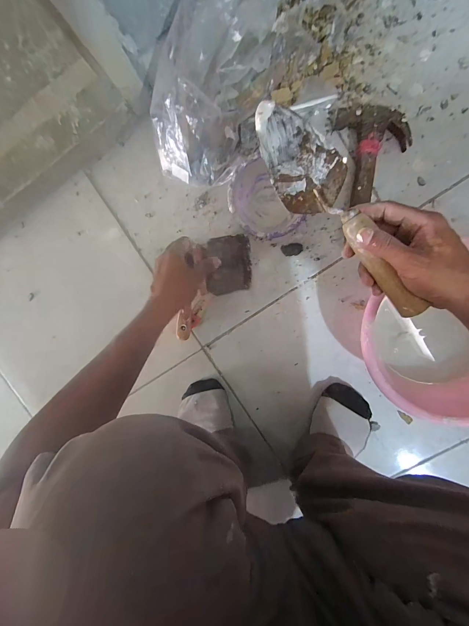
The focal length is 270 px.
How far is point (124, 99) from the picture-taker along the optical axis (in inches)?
17.36

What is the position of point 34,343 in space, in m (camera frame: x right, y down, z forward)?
(-0.410, 0.063, 0.561)

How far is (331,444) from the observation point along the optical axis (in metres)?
0.48

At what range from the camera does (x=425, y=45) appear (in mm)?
428

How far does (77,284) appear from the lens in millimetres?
534

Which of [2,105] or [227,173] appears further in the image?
[2,105]

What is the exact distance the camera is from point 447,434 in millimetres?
498

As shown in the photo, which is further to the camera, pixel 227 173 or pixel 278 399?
pixel 278 399

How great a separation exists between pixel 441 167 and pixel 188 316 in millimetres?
490

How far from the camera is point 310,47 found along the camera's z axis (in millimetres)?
427

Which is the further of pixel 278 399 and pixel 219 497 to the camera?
pixel 278 399

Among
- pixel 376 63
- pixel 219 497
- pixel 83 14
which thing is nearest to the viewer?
pixel 219 497

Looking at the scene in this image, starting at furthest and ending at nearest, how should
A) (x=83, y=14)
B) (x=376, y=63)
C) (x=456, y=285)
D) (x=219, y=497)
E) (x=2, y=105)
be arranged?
(x=2, y=105) > (x=376, y=63) > (x=83, y=14) > (x=456, y=285) > (x=219, y=497)

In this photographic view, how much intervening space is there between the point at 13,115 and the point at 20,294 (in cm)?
34.4

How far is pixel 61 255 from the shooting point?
53.0cm

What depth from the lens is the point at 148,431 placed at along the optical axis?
19.1cm

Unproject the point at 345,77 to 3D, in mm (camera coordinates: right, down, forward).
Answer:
(179, -380, 443)

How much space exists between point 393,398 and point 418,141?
0.42m

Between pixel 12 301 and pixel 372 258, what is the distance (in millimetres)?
666

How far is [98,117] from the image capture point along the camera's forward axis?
1.475ft

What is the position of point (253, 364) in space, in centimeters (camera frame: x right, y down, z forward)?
(3.6, 9.9, 52.8)

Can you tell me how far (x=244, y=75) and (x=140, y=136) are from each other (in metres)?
0.20

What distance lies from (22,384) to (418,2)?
97.3cm
